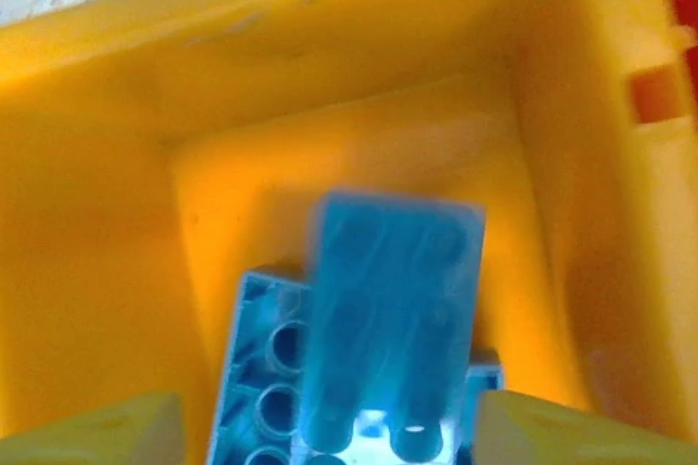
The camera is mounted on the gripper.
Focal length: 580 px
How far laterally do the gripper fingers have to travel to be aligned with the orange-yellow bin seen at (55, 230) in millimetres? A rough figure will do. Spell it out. Left: fifty-seven millimetres.
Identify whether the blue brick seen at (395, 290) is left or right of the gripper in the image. Right.
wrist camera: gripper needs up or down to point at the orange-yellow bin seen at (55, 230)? Up.
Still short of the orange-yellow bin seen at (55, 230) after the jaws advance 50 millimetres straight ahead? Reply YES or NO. NO.
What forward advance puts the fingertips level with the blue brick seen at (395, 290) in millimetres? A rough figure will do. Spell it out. Twenty-nine millimetres.
